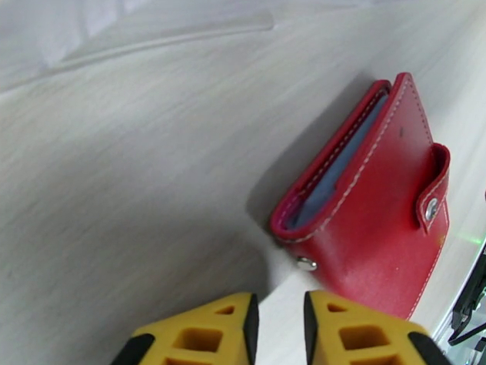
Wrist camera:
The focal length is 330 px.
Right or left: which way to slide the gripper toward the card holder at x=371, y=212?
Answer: Right
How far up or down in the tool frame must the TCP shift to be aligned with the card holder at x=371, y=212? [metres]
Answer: Up by 0.024 m
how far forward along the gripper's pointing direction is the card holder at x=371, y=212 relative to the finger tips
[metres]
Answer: 0.020 m
